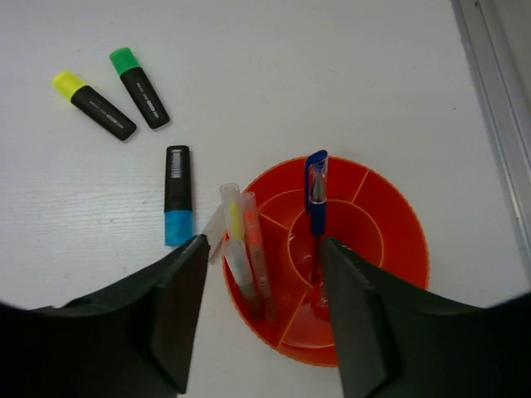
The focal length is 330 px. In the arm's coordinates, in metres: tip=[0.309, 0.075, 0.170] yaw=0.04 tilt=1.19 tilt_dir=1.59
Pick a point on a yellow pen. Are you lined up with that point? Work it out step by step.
Yellow pen: pixel (236, 240)
Where the gripper would land if it went straight down: (256, 269)
Gap right in the image ~ -0.015 m
Gap up in the image ~ 0.017 m
Image right, in the arm's axes = (cos(yaw), sin(yaw)) = (cos(0.04), sin(0.04)) = (0.999, 0.040)
Image up, in the arm's axes = (-sin(yaw), cos(yaw)) = (-0.040, 0.999)
Move = gap right * image right + gap up * image up = -0.015 * (0.999, 0.040) + 0.017 * (-0.040, 0.999) = (-0.016, 0.016) m
New position = tip + move = (0.309, 0.075) + (-0.016, 0.016) = (0.293, 0.091) m
Length of the move = sqrt((-0.016)**2 + 0.016**2) = 0.023 m
Lined up (within 0.02 m)? 0.023 >= 0.02, so no
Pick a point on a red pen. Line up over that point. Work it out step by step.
Red pen: pixel (254, 245)
Where the gripper would land if it went straight down: (256, 269)
Gap right in the image ~ -0.002 m
Gap up in the image ~ 0.016 m
Image right, in the arm's axes = (cos(yaw), sin(yaw)) = (cos(0.04), sin(0.04)) = (0.999, 0.040)
Image up, in the arm's axes = (-sin(yaw), cos(yaw)) = (-0.040, 0.999)
Move = gap right * image right + gap up * image up = -0.002 * (0.999, 0.040) + 0.016 * (-0.040, 0.999) = (-0.003, 0.016) m
New position = tip + move = (0.309, 0.075) + (-0.003, 0.016) = (0.306, 0.091) m
Length of the move = sqrt((-0.003)**2 + 0.016**2) = 0.016 m
Already lined up (within 0.02 m)? 0.016 < 0.02, so yes
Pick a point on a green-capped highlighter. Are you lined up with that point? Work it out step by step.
Green-capped highlighter: pixel (140, 87)
Where the gripper would land if it went straight down: (256, 269)
Gap right in the image ~ -0.127 m
Gap up in the image ~ 0.200 m
Image right, in the arm's axes = (cos(yaw), sin(yaw)) = (cos(0.04), sin(0.04)) = (0.999, 0.040)
Image up, in the arm's axes = (-sin(yaw), cos(yaw)) = (-0.040, 0.999)
Move = gap right * image right + gap up * image up = -0.127 * (0.999, 0.040) + 0.200 * (-0.040, 0.999) = (-0.135, 0.195) m
New position = tip + move = (0.309, 0.075) + (-0.135, 0.195) = (0.174, 0.270) m
Length of the move = sqrt((-0.135)**2 + 0.195**2) = 0.237 m
Lined up (within 0.02 m)? 0.237 >= 0.02, so no
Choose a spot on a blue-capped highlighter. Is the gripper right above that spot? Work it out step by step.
Blue-capped highlighter: pixel (177, 194)
Where the gripper would land if it went straight down: (256, 269)
Gap right in the image ~ -0.076 m
Gap up in the image ~ 0.078 m
Image right, in the arm's axes = (cos(yaw), sin(yaw)) = (cos(0.04), sin(0.04)) = (0.999, 0.040)
Image up, in the arm's axes = (-sin(yaw), cos(yaw)) = (-0.040, 0.999)
Move = gap right * image right + gap up * image up = -0.076 * (0.999, 0.040) + 0.078 * (-0.040, 0.999) = (-0.079, 0.075) m
New position = tip + move = (0.309, 0.075) + (-0.079, 0.075) = (0.230, 0.150) m
Length of the move = sqrt((-0.079)**2 + 0.075**2) = 0.109 m
Lined up (within 0.02 m)? 0.109 >= 0.02, so no
